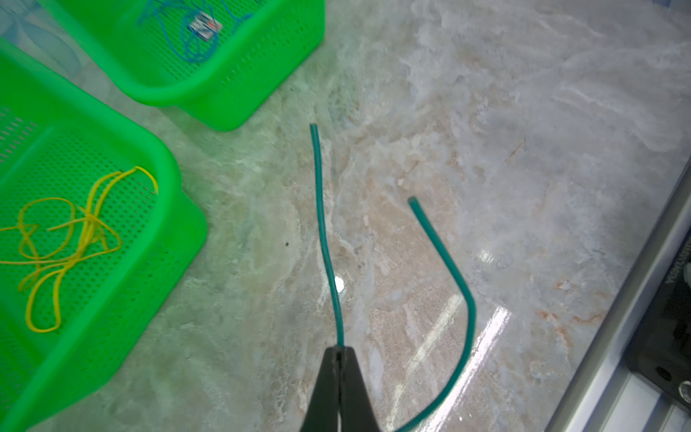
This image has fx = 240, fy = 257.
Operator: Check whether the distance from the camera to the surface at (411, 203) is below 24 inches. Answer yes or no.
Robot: yes
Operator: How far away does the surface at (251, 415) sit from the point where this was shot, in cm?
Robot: 21.6 centimeters
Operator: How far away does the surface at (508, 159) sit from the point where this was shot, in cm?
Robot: 24.9 centimeters
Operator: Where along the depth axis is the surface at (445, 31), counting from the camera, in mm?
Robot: 306 millimeters
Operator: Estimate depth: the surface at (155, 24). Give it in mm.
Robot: 381 millimeters
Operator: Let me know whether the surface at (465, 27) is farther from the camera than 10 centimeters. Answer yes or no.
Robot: yes
